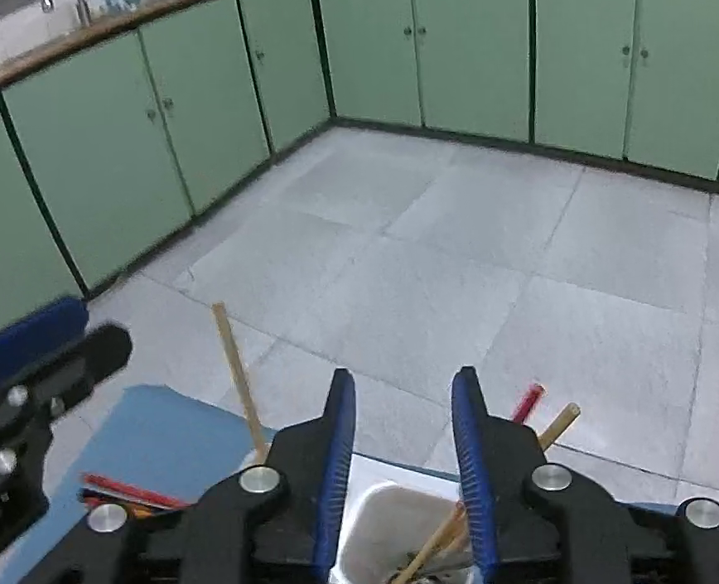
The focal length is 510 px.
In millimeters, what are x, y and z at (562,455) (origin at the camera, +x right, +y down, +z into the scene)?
(396, 333, 924)

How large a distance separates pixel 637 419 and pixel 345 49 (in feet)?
5.927

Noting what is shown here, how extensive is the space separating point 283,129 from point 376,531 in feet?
6.375

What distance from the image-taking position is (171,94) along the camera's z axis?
59.29 inches

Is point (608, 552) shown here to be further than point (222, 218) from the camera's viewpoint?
No

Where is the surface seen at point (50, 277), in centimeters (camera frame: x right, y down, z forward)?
(-94.3, -2.4, 134.7)

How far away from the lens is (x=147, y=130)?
147.3 centimetres

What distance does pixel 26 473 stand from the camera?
0.110 metres

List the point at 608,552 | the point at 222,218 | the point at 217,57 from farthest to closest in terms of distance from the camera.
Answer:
the point at 222,218
the point at 217,57
the point at 608,552

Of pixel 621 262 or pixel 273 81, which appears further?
pixel 273 81

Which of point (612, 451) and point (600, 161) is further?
point (600, 161)

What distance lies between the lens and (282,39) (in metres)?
1.847

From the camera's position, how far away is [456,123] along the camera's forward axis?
6.405 ft

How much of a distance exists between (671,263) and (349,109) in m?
1.533

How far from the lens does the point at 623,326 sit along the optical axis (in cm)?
113.9

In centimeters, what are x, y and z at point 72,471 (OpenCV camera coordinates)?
(-30.5, 19.3, 45.2)

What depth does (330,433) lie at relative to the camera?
0.097 metres

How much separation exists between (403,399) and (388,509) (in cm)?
82.6

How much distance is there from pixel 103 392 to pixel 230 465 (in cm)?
96.6

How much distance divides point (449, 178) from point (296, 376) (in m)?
0.973

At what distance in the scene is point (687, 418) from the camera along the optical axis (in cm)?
90.8

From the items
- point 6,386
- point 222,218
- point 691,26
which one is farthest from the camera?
point 222,218

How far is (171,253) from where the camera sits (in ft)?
5.527
